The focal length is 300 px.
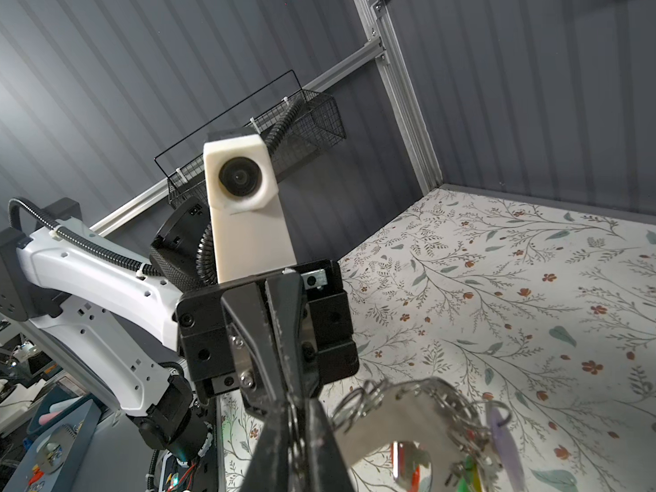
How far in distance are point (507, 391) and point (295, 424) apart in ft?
1.276

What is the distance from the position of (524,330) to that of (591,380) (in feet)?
0.275

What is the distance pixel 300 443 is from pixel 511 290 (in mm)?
500

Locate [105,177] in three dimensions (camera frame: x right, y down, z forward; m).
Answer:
(-0.487, -0.140, 0.606)

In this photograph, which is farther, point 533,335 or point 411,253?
point 411,253

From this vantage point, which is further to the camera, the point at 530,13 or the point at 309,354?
the point at 530,13

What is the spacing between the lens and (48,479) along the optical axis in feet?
2.001

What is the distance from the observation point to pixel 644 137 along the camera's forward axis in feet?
1.510

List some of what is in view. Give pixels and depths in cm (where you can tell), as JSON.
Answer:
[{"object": "keys", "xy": [295, 451], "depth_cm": 7.2}, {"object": "plate", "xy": [403, 418]}]

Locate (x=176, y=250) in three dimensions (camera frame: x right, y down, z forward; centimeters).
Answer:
(-12.6, 0.4, 23.5)

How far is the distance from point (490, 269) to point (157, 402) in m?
0.571

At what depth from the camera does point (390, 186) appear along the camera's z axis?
0.878m

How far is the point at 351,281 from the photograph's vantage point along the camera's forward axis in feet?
2.281

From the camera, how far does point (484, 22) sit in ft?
1.792

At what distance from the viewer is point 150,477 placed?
19.64 inches

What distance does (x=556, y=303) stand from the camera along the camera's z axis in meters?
0.439

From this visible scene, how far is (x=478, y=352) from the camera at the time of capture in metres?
0.432

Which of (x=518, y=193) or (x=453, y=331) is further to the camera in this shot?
(x=518, y=193)
